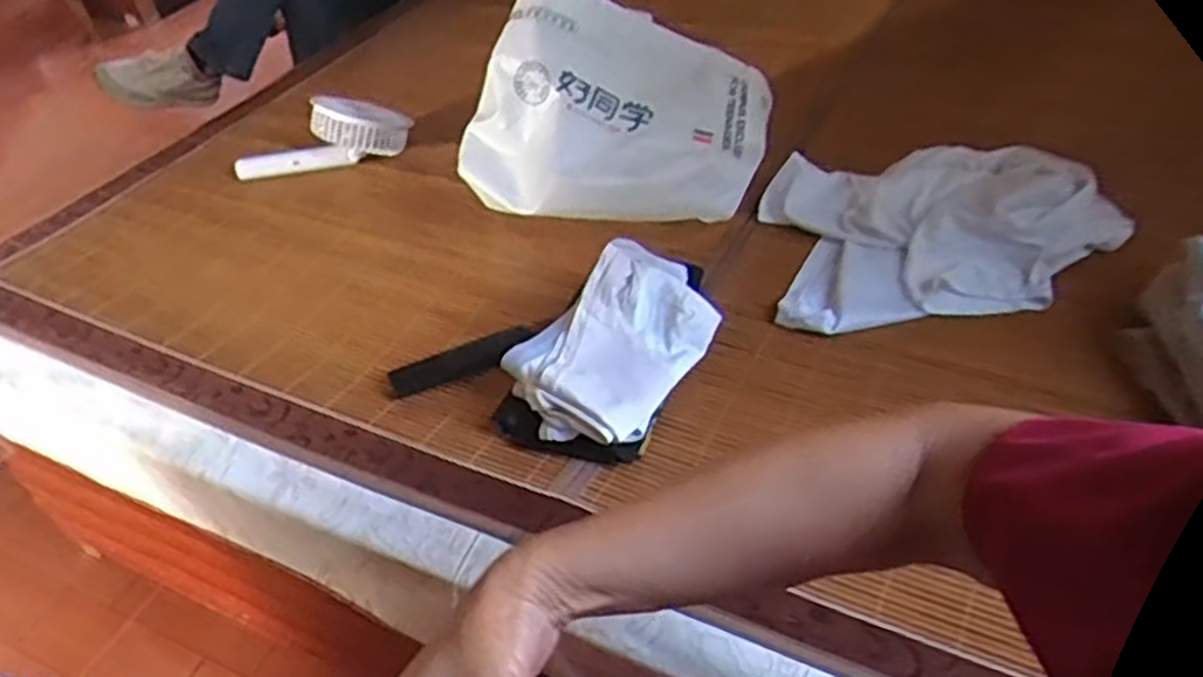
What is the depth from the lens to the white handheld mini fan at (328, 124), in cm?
121.5
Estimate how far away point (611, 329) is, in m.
0.78
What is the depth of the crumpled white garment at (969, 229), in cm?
94.8
